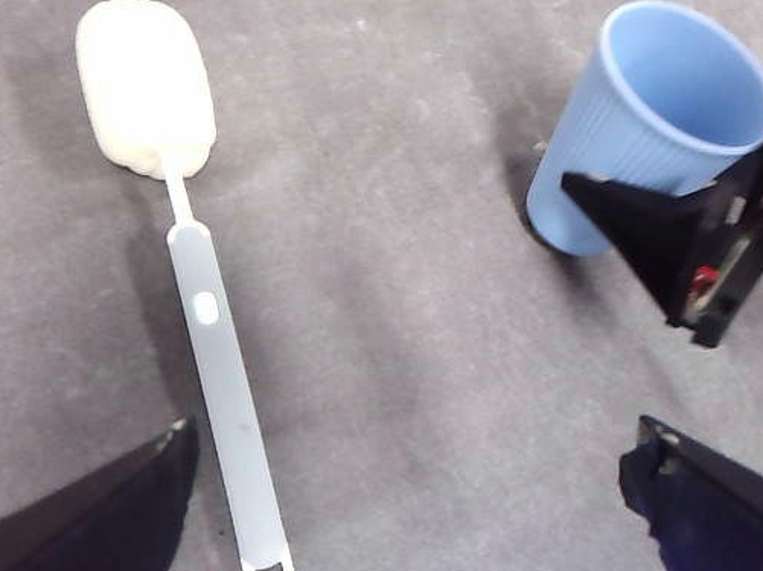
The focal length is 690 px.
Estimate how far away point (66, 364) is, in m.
0.29
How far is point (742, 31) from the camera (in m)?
0.53
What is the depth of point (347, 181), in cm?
37.5
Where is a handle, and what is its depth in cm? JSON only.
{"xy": [261, 541], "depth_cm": 28.0}
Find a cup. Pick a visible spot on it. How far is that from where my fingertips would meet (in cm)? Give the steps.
Where the fingertips would meet: at (416, 442), depth ≈ 13.3 cm
Cup: at (670, 102), depth ≈ 35.3 cm
Forward = object depth - fingertip depth = 35.3 - 13.3 = 22.0 cm
Right of the fingertips ≈ 13.0 cm
Down from the fingertips ≈ -12.9 cm
Total distance = √(forward² + right² + down²) = √(22.0² + 13.0² + (-12.9)²) = 28.6 cm
